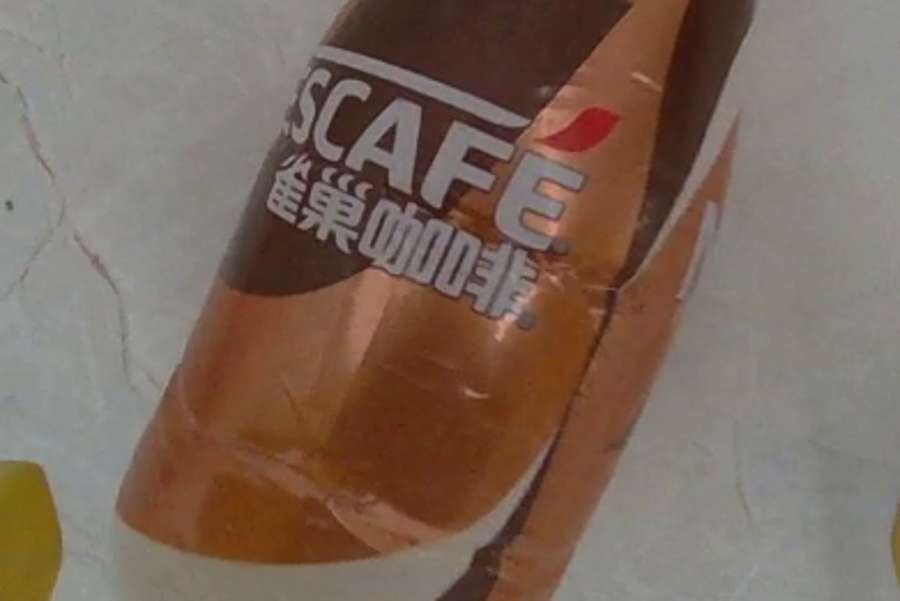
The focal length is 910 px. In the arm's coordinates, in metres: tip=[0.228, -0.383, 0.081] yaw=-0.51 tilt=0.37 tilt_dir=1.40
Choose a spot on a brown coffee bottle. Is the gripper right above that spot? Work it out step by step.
Brown coffee bottle: at (505, 259)
Where the gripper would land: (479, 496)
Error right in the image ≈ 0.003 m
Error up in the image ≈ 0.026 m
Image right, in the arm's axes = (cos(yaw), sin(yaw)) = (cos(-0.51), sin(-0.51)) = (0.873, -0.488)
Image up, in the arm's axes = (-sin(yaw), cos(yaw)) = (0.488, 0.873)
Move = error right × image right + error up × image up = 0.003 × (0.873, -0.488) + 0.026 × (0.488, 0.873) = (0.015, 0.021) m
New position = tip + move = (0.228, -0.383) + (0.015, 0.021) = (0.243, -0.362) m
Distance to move = √(0.015² + 0.021²) = 0.026 m
Lined up (within 0.02 m)? 0.026 ≥ 0.02, so no
